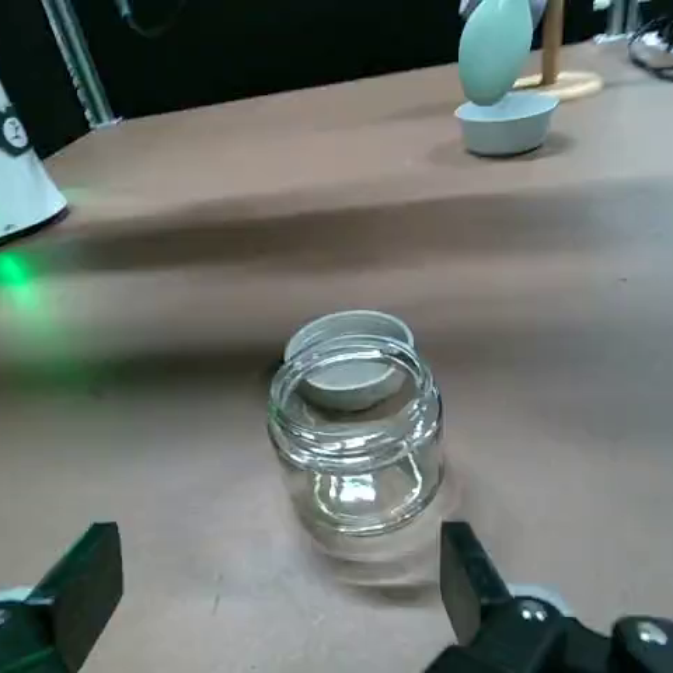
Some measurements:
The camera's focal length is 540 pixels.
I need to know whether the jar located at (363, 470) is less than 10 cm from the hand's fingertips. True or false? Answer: True
